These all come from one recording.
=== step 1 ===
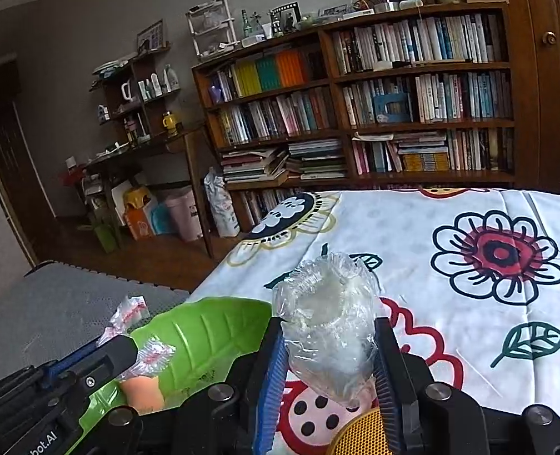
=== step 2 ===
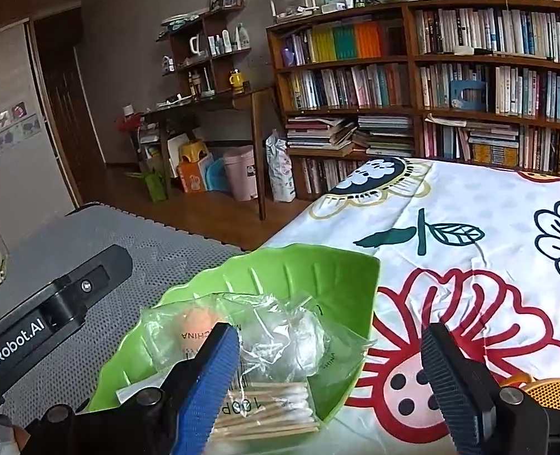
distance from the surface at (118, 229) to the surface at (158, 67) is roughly 6.6 ft
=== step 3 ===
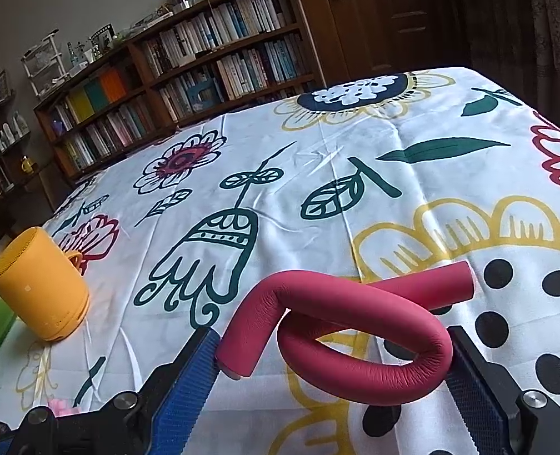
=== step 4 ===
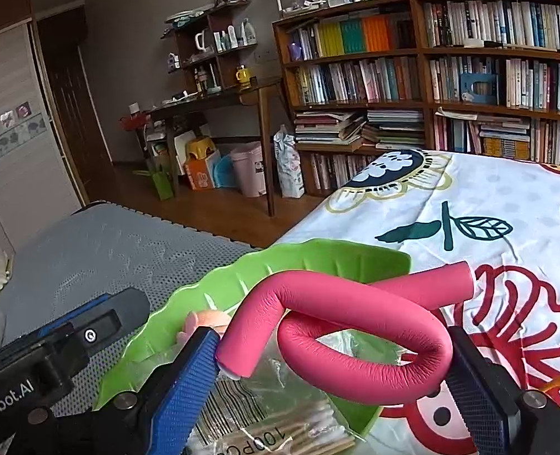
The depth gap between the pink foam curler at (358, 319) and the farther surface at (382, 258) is 0.4 ft.
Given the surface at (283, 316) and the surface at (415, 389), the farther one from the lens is the surface at (283, 316).
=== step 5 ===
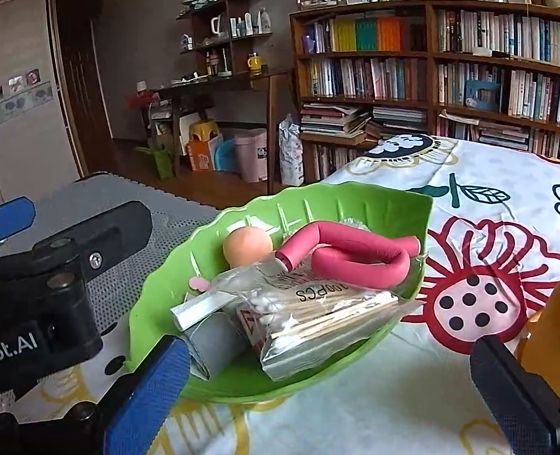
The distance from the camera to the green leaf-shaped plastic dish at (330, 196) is 1.0 ft.
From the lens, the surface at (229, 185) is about 7.7 ft away.
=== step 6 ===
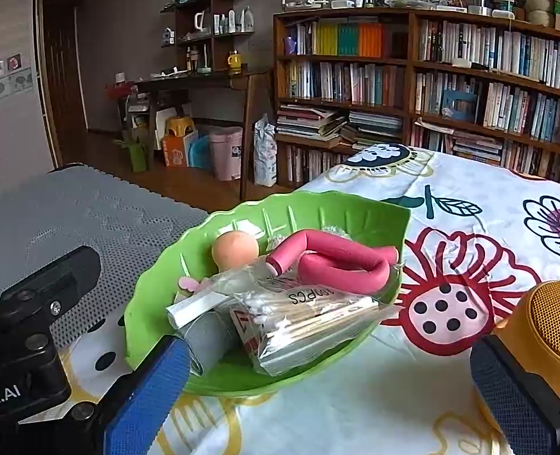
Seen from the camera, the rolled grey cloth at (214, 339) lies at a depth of 0.7 ft.
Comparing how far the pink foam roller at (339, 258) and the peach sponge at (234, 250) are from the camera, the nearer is the pink foam roller.
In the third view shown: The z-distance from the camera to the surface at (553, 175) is 0.6 ft.
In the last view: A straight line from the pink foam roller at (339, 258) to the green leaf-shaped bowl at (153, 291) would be 0.4 ft long.
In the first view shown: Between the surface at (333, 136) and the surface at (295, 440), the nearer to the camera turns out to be the surface at (295, 440).
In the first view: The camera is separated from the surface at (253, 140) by 6.1 ft.
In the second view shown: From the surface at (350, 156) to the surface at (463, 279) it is 5.1 ft.
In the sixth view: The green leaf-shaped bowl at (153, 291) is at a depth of 0.8 ft.
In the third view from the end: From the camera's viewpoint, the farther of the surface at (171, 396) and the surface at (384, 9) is the surface at (384, 9).
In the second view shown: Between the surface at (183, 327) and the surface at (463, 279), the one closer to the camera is the surface at (183, 327).
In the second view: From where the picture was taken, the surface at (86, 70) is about 12.8 ft away.
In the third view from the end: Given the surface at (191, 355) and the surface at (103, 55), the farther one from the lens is the surface at (103, 55).
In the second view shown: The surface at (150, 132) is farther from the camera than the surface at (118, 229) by 4.6 ft.
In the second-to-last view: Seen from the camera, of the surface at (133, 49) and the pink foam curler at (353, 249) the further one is the surface at (133, 49).
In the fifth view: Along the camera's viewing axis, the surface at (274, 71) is 6.0 ft out.
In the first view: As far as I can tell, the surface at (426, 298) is 0.9 ft from the camera.
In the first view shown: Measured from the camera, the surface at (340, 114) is 5.0 ft away.
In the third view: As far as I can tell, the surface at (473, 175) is 0.7 ft from the camera.
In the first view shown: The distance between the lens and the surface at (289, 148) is 5.7 ft.
